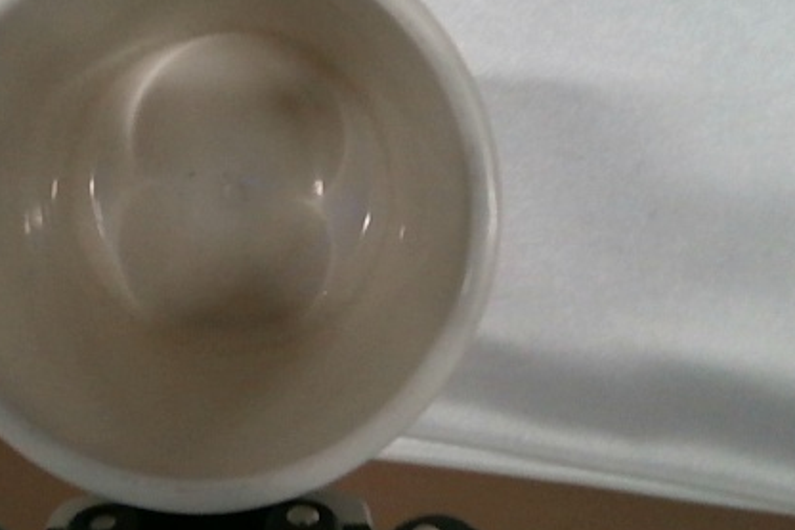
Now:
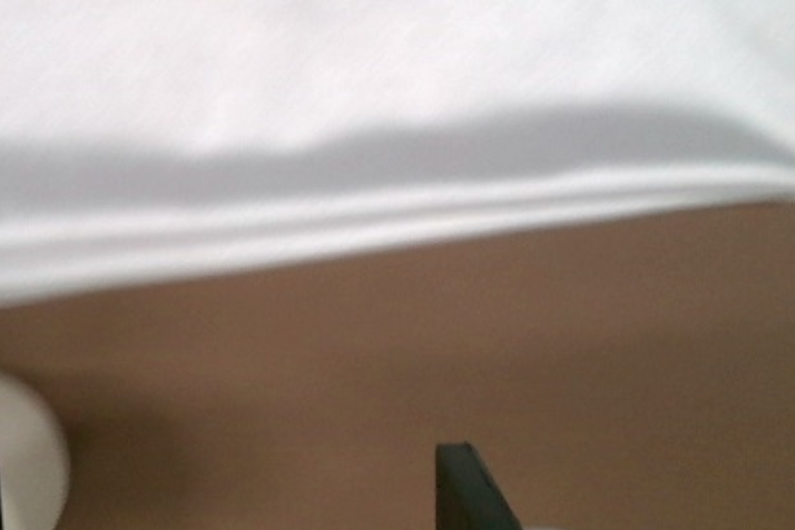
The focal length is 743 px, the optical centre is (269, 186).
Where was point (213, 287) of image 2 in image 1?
hidden
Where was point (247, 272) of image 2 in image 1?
hidden
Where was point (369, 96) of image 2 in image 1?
hidden
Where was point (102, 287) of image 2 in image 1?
hidden
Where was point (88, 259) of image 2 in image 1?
hidden
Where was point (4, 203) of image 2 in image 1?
out of view
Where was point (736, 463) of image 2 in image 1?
out of view
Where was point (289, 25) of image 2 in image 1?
hidden
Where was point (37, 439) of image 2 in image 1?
out of view
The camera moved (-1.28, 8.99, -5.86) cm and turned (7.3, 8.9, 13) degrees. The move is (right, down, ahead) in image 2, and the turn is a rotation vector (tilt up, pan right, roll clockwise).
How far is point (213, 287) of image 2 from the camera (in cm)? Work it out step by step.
Same point in image 1: hidden, so can't triangulate
Estimated depth ≈ 30.6 cm
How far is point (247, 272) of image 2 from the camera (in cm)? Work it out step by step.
Same point in image 1: hidden, so can't triangulate
Estimated depth ≈ 30.7 cm
